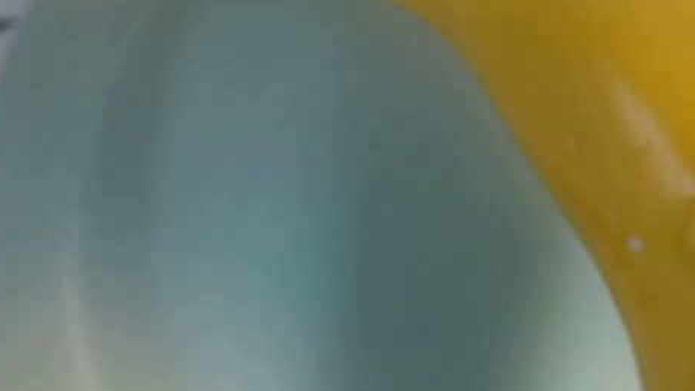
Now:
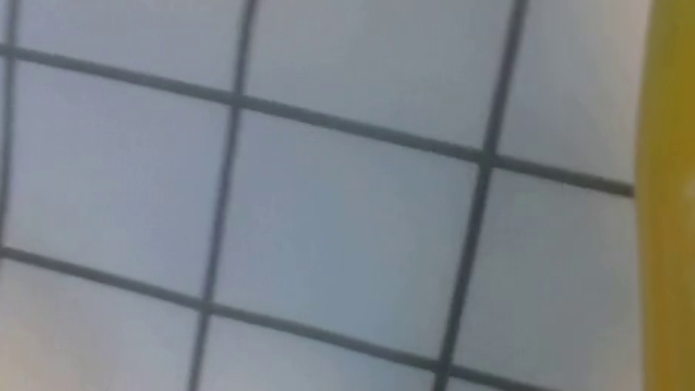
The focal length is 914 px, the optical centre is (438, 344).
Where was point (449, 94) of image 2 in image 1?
out of view
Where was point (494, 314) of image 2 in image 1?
out of view
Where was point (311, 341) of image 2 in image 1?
out of view
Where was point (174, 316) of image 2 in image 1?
out of view
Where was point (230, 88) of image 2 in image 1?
out of view
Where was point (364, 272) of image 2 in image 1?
out of view
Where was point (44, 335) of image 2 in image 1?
out of view
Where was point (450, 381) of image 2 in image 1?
out of view
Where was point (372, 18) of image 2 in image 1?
out of view
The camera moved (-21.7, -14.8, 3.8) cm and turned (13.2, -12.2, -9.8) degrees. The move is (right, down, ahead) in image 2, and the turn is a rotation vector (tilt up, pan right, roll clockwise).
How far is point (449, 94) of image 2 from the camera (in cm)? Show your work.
Match in image 1: out of view, so can't triangulate
Depth ≈ 20.1 cm
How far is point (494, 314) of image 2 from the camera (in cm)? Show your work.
Match in image 1: out of view, so can't triangulate
Depth ≈ 20.0 cm
